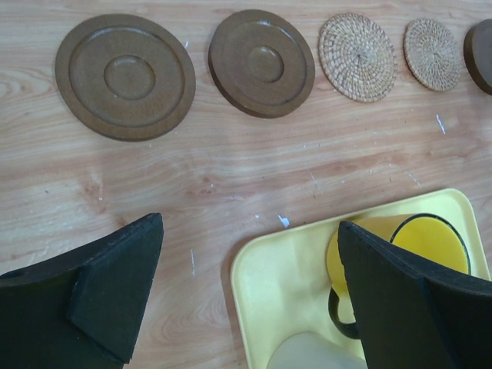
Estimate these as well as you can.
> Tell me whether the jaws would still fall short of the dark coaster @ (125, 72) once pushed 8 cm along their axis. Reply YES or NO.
YES.
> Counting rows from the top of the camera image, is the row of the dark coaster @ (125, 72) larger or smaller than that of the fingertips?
Smaller.
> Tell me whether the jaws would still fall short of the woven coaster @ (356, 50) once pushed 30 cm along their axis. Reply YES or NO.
NO.
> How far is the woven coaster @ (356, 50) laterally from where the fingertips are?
115 mm to the right.
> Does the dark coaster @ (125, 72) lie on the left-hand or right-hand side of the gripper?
Left.
